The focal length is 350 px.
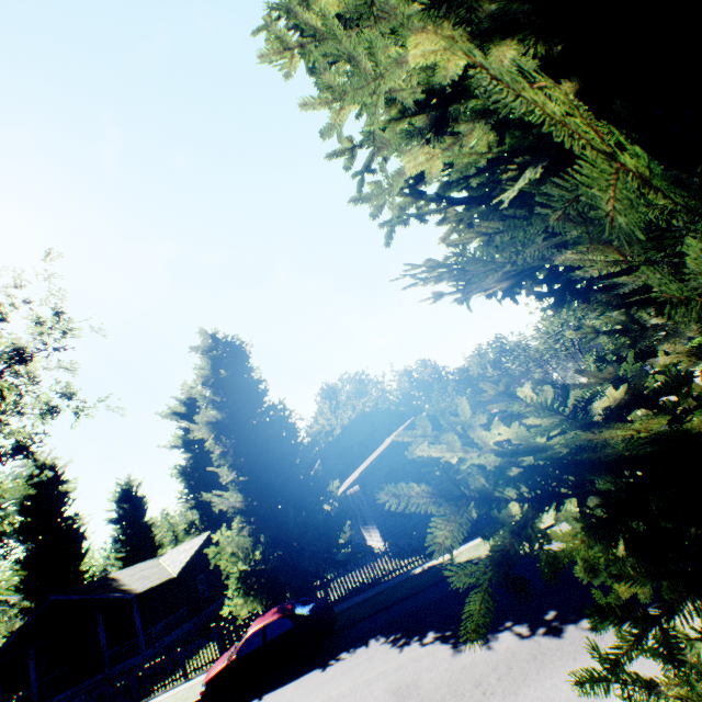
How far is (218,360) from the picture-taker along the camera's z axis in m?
19.3

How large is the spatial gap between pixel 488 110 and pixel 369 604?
16.4 m

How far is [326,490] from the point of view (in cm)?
1830

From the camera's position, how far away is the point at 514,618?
8422 millimetres

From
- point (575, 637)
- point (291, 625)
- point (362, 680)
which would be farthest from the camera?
point (291, 625)

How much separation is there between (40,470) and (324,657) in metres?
36.6

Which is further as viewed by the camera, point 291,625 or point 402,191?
point 291,625

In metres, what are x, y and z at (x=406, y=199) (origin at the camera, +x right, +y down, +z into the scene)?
(0.63, -1.72, 3.96)

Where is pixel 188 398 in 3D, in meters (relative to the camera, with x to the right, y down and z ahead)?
(-20.71, 6.07, 44.62)

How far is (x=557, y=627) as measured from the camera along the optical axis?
732 cm

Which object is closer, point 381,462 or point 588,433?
point 588,433

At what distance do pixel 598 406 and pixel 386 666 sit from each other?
399 inches

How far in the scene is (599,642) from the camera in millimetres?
6391

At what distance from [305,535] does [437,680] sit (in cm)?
1015

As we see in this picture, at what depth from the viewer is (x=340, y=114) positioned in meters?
3.33

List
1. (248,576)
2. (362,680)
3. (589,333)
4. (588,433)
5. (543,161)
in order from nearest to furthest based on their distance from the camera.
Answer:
1. (588,433)
2. (543,161)
3. (589,333)
4. (362,680)
5. (248,576)

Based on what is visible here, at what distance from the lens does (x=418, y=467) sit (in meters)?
21.9

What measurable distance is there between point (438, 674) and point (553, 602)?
3131 millimetres

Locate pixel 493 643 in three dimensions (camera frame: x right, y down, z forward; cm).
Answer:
(319, 656, 787)

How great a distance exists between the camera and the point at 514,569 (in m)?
11.0

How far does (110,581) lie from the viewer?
25.8 meters

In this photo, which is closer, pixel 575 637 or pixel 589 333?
pixel 589 333

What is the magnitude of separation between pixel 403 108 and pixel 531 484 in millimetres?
3123
